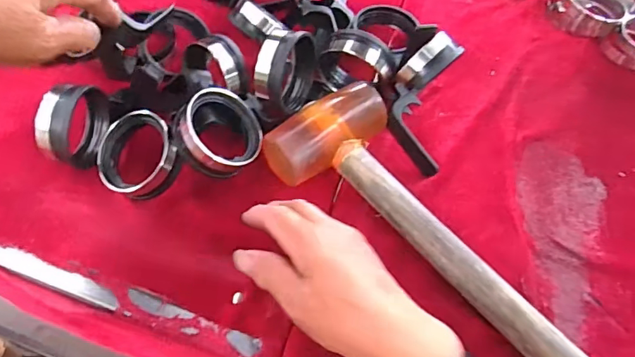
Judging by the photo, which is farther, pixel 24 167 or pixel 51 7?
pixel 24 167

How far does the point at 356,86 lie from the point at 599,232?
0.240m

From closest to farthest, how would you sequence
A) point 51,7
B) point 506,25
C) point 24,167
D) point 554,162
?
1. point 51,7
2. point 24,167
3. point 554,162
4. point 506,25

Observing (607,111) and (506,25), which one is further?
(506,25)

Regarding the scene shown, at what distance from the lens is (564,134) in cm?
49.2

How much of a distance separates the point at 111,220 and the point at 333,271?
0.204 metres

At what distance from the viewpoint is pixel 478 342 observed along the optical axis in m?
0.363

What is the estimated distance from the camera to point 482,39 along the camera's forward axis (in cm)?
55.8

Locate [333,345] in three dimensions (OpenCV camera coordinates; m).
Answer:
(0.009, 0.100, 0.290)

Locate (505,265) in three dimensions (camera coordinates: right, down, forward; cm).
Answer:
(14.7, 6.9, 40.1)

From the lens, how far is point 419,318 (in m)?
0.297

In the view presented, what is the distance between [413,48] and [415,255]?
0.189 m

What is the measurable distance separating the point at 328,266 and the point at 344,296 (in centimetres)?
2.1

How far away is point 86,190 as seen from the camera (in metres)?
0.396

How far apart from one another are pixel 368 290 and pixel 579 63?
42.3 cm

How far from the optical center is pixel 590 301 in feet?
1.303

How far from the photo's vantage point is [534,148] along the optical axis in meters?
0.475

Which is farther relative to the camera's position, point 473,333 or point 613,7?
point 613,7

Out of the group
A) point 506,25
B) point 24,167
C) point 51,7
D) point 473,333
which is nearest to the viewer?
point 51,7

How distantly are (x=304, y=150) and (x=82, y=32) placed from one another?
0.633ft

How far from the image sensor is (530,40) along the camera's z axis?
22.25 inches

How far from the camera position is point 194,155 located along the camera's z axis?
1.229ft

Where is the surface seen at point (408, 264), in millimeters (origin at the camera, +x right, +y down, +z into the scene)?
(70, 67, 387)
